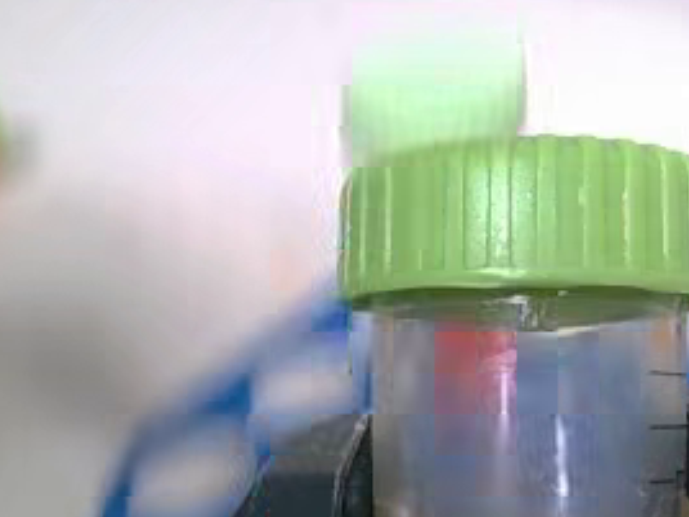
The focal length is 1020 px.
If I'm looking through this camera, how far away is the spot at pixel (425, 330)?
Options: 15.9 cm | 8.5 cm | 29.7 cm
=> 8.5 cm
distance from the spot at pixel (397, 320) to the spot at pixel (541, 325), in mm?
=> 13 mm
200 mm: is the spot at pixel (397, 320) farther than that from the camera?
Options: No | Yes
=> No
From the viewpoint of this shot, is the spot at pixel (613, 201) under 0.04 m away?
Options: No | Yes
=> No
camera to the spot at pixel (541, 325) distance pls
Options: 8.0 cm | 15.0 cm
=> 8.0 cm
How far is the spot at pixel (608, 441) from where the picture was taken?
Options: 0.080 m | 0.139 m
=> 0.080 m
